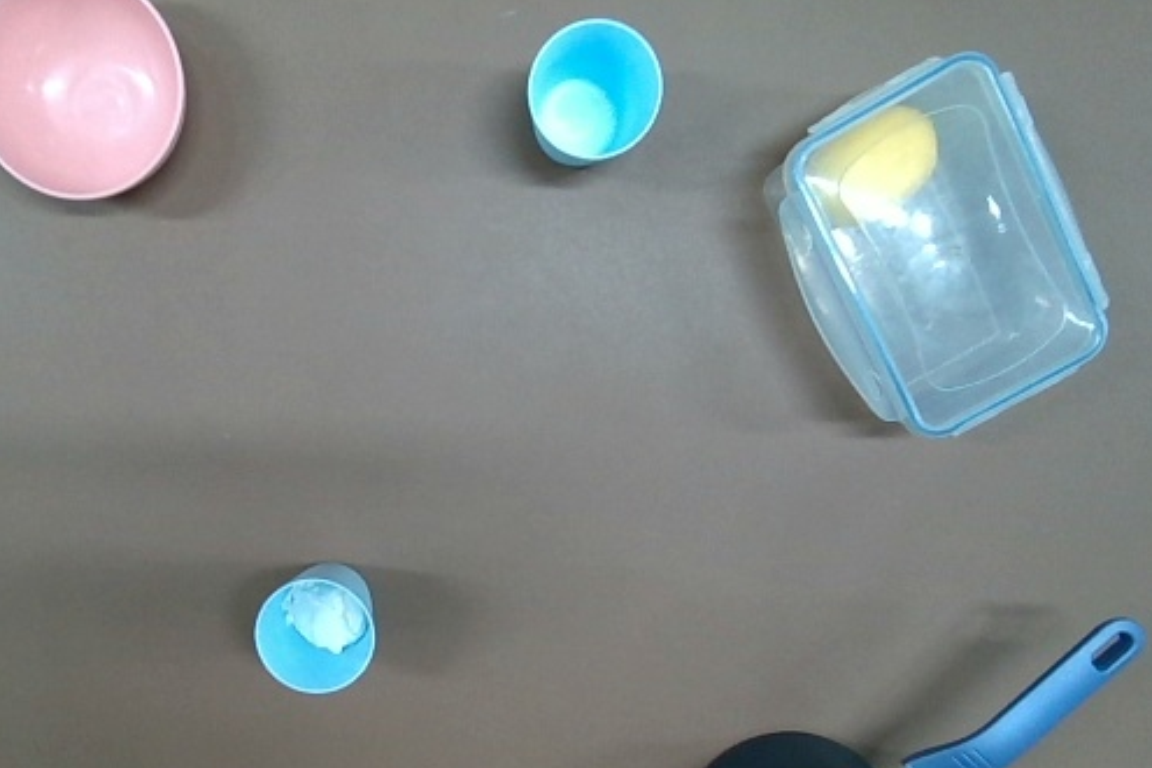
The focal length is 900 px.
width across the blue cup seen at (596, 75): 3.3 inches.
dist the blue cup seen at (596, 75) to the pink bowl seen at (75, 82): 13.1 inches.
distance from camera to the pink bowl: 22.6 inches.
